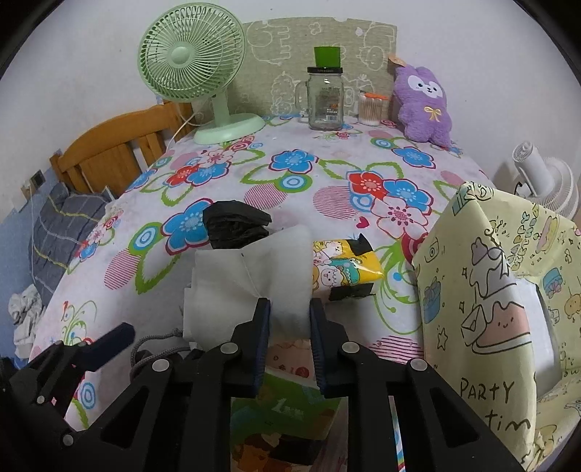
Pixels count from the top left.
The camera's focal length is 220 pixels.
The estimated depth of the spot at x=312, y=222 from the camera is 23cm.
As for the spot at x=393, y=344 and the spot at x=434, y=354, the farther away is the spot at x=393, y=344.
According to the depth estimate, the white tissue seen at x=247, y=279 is 14cm from the camera.
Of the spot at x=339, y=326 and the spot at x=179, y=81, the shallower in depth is the spot at x=339, y=326.
